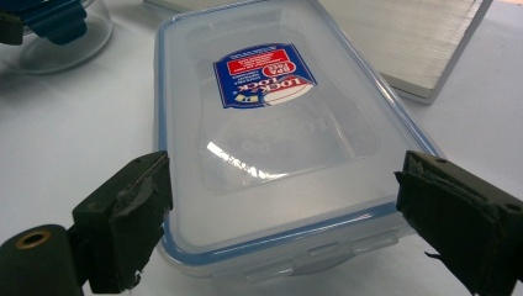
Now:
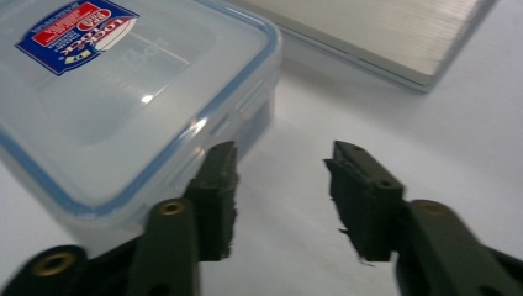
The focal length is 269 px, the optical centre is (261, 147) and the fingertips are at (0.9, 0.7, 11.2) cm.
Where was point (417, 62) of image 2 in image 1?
[418, 78]
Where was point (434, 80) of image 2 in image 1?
[435, 93]
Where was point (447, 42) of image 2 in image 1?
[442, 62]
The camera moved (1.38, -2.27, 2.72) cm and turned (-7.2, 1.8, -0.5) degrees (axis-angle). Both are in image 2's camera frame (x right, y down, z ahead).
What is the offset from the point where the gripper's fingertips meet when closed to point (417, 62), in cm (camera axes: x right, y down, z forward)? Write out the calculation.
Same point in image 1: (418, 78)
Lens distortion: small
Corrected for the turn = (418, 78) rotated by (7.2, -1.8, 0.5) degrees = (414, 44)
Parallax in y = 44 − 62 = -18 px
Pixels from centre = 44 − 147 = -103 px
Depth = (focal length × move down − pixels from centre × move ahead) ÷ parallax = (269 × (-2.27) − (-103) × 2.72) ÷ (-18) = (-610.63 − (-280.16)) ÷ (-18) = -330.47 ÷ (-18) = 18.4 cm
Right of the camera ≈ 10.8 cm
Down from the camera ≈ -5.9 cm
Offset = (right, down, depth) − fingertips = (10.8, -5.9, 18.4) − (0.9, 0.7, 11.2) = (9.9, -6.6, 7.2) cm
Between the fingers? no
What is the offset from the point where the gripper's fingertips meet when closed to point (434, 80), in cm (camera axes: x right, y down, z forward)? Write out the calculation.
Same point in image 1: (435, 93)
Lens distortion: small
Corrected for the turn = (435, 93) rotated by (7.2, -1.8, 0.5) degrees = (429, 60)
Parallax in y = 60 − 80 = -20 px
Pixels from centre = 60 − 147 = -87 px
Depth = (focal length × move down − pixels from centre × move ahead) ÷ parallax = (269 × (-2.27) − (-87) × 2.72) ÷ (-20) = (-610.63 − (-236.64)) ÷ (-20) = -373.99 ÷ (-20) = 18.7 cm
Right of the camera ≈ 12.2 cm
Down from the camera ≈ -4.7 cm
Offset = (right, down, depth) − fingertips = (12.2, -4.7, 18.7) − (0.9, 0.7, 11.2) = (11.3, -5.4, 7.5) cm
Between the fingers? no
